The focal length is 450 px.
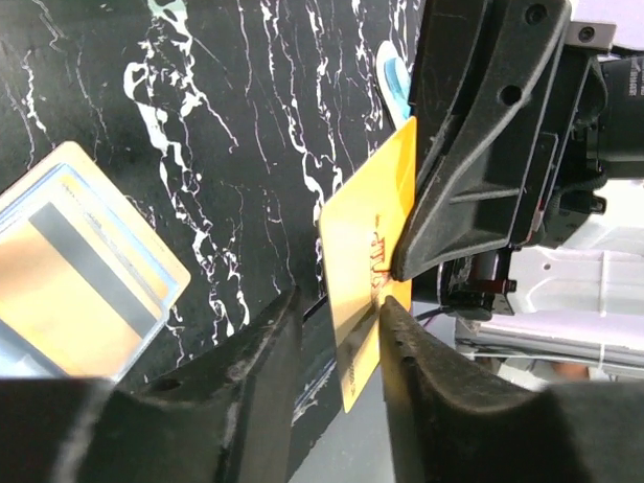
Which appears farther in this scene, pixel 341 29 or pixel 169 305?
pixel 341 29

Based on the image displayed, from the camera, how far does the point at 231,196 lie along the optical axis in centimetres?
31.6

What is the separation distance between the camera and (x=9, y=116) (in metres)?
0.200

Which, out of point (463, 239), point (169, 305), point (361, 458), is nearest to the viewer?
point (463, 239)

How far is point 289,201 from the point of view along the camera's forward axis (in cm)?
37.5

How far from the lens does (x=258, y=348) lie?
0.113 metres

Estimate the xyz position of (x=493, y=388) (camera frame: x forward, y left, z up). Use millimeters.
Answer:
(71, -28, -23)

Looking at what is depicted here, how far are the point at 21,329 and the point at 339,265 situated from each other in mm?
152

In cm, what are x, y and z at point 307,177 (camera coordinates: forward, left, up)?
(39.5, 1.2, 5.6)

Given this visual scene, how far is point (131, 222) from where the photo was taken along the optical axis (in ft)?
0.803

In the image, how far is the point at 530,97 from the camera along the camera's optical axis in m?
0.174

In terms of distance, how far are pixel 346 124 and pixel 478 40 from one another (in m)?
0.281

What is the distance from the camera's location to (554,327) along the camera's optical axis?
0.762 metres

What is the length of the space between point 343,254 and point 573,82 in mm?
134

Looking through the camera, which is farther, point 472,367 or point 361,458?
point 361,458

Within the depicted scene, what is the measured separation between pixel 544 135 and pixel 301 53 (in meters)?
0.249

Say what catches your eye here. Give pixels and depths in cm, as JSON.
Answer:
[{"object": "card holder", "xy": [54, 266], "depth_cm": 20.7}, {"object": "desk", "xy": [223, 114], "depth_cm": 30.6}, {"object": "orange-gold card", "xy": [363, 224], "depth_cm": 13.5}]

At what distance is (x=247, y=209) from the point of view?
331 millimetres
